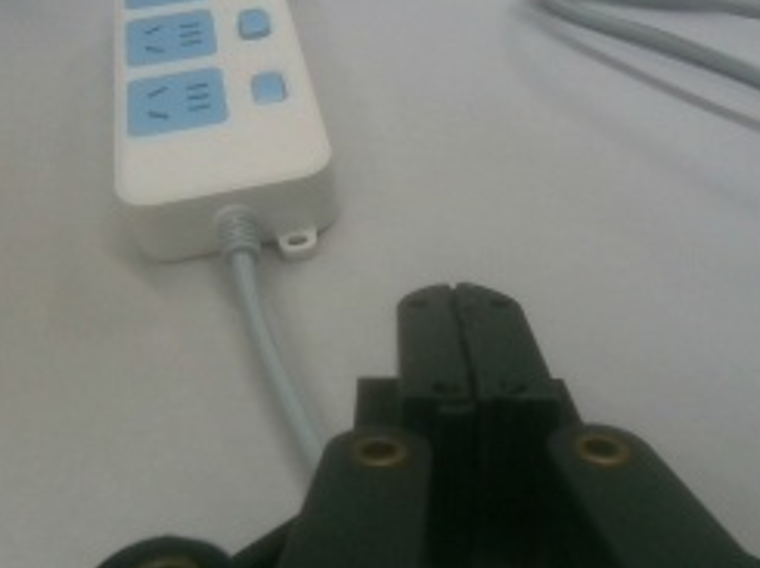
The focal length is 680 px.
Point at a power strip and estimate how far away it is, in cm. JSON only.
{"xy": [221, 141], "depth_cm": 22.6}
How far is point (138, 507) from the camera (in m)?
0.182
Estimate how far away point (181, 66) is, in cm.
25.2
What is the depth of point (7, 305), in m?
0.223
